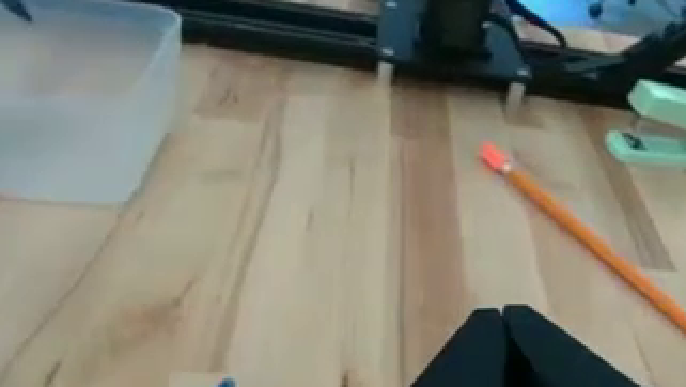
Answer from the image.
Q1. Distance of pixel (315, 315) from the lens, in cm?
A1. 33.1 cm

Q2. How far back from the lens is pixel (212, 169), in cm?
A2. 42.0 cm

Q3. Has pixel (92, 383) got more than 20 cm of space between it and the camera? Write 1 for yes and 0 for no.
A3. 1

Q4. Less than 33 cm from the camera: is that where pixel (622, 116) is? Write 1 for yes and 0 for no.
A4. 0

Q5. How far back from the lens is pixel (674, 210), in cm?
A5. 44.4 cm

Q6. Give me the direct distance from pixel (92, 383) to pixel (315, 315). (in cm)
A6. 9.8 cm

